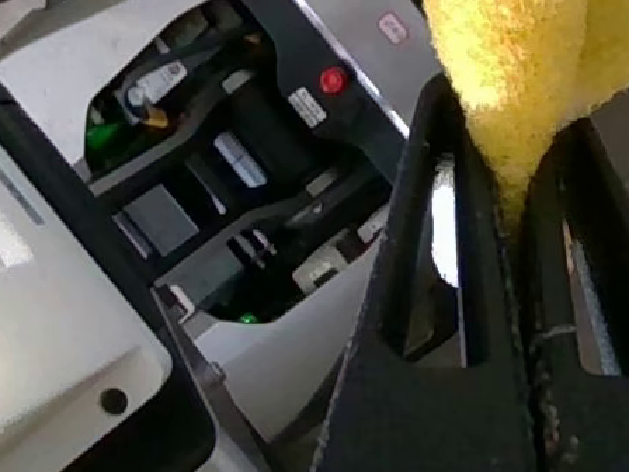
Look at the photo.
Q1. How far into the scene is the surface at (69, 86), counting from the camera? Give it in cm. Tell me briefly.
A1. The surface at (69, 86) has a depth from the camera of 134.4 centimeters.

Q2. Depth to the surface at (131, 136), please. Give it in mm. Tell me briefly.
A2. Seen from the camera, the surface at (131, 136) lies at a depth of 1307 millimeters.

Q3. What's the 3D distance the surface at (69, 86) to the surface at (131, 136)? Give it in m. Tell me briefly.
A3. From the surface at (69, 86) to the surface at (131, 136) it is 0.131 meters.

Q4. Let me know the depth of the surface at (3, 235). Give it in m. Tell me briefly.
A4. Relative to the camera, the surface at (3, 235) sits at a depth of 0.369 meters.

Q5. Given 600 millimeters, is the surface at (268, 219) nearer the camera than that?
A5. No

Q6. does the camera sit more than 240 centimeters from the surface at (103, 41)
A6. No

